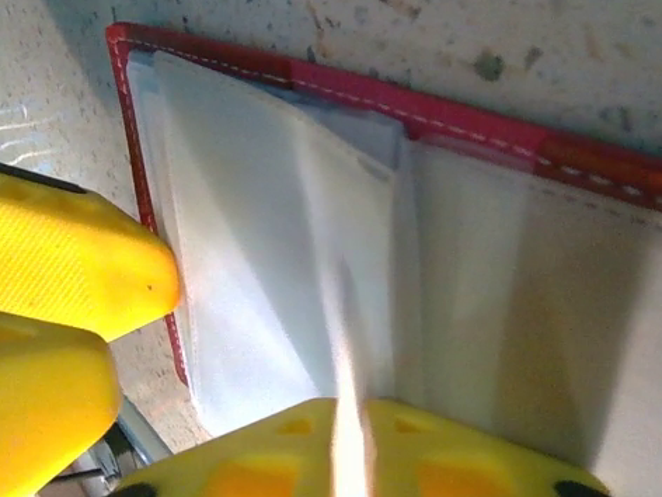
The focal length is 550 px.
### What's the distance from my viewpoint to point 370,89? (in cm) Roughly is fine. Just the number.
7

### Tell me the distance from the viewpoint to point 406,28. (in cm) Roughly is fine. Just the number.
7

### What's the distance to point 48,55 from the camera position? (in cm) Roughly is fine. Just the number.
18

### Find the depth of point 394,31. (in cm) Roughly is fine. Just the number.
7

### what is distance of point 450,455 to the camera
(in cm) Roughly is fine. Just the number.
7

### Estimate the camera's range to point 327,490. (in cm) Roughly is fine. Just the number.
6

### For this image, determine the depth of point 627,430. (in cm) Roughly is fine. Just the number.
6

